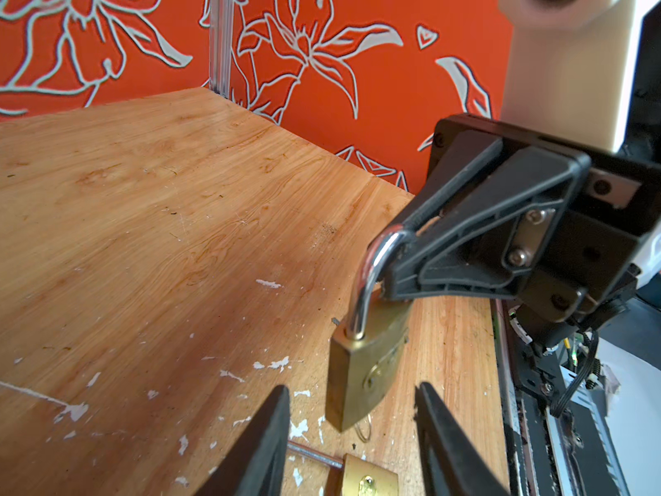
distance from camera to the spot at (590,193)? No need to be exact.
Around 0.11 m
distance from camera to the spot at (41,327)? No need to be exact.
Around 0.24 m
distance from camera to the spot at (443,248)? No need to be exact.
Around 0.10 m
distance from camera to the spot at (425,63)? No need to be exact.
Around 0.53 m
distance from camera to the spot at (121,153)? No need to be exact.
Around 0.42 m
